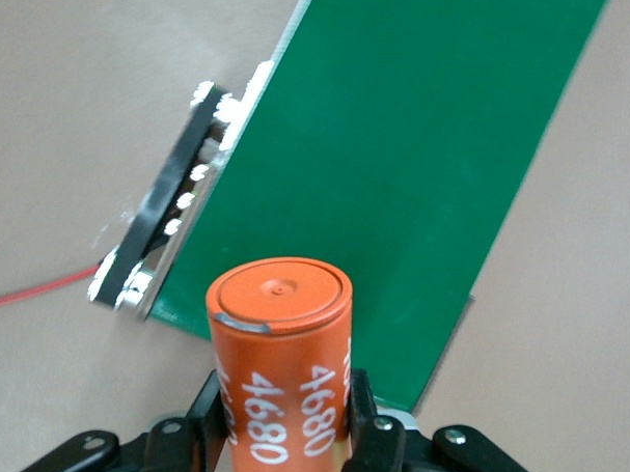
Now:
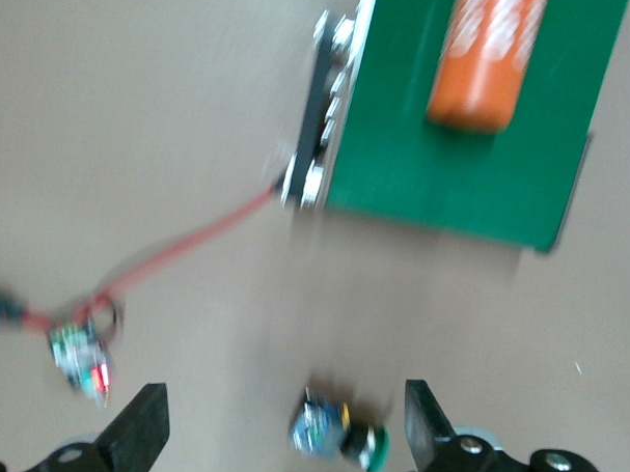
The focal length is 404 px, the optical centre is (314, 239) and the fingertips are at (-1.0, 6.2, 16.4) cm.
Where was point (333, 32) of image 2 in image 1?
[215, 107]
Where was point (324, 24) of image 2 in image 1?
[205, 96]
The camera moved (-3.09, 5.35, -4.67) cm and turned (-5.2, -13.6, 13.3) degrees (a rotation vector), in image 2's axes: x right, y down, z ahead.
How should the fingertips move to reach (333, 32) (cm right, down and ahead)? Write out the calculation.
Match in image 1: (215, 107)
Lens distortion: small
With the camera's turn undone = (215, 107) rotated by (5.2, 13.6, -13.3) degrees = (279, 87)
Disparity in y = 87 - 32 = 55 px
Pixels from centre = 87 - 239 = -152 px
Depth = (focal length * move down - pixels from centre * move ahead) / disparity = (404 * 5.35 - (-152) * (-4.67)) / 55 = (2161.4 - 709.84) / 55 = 1451.56 / 55 = 26.4 cm
Right of the camera = (x - centre x) * depth / focal length = (333 - 314) * 26.4 / 404 = 1.2 cm
Down from the camera = (y - centre y) * depth / focal length = (32 - 239) * 26.4 / 404 = -13.5 cm
Offset = (right, down, depth) - fingertips = (1.2, -13.5, 26.4) - (-1.0, 6.2, 16.4) = (2.2, -19.7, 10.0) cm
Would closing now pinch that exact spot? no
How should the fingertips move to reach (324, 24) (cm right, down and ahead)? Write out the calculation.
Match in image 1: (205, 96)
Lens distortion: small
With the camera's turn undone = (205, 96) rotated by (5.2, 13.6, -13.3) degrees = (267, 79)
Disparity in x = 267 - 324 = -57 px
Pixels from centre = 267 - 314 = -47 px
Depth = (focal length * move right - pixels from centre * move ahead) / disparity = (404 * (-3.09) - (-47) * (-4.67)) / (-57) = (-1248.36 - 219.49) / (-57) = -1467.85 / (-57) = 25.8 cm
Right of the camera: about 0.6 cm
Down from the camera: about -13.9 cm
Offset = (right, down, depth) - fingertips = (0.6, -13.9, 25.8) - (-1.0, 6.2, 16.4) = (1.6, -20.1, 9.4) cm
Would closing now pinch that exact spot? no
